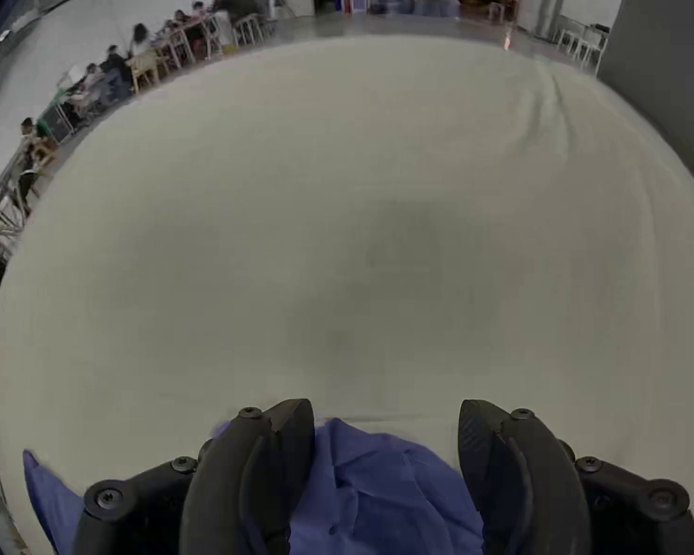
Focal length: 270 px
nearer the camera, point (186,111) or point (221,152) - point (221,152)
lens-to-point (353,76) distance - 0.345 m
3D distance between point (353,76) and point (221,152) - 0.230 m
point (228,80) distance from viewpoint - 0.431 m
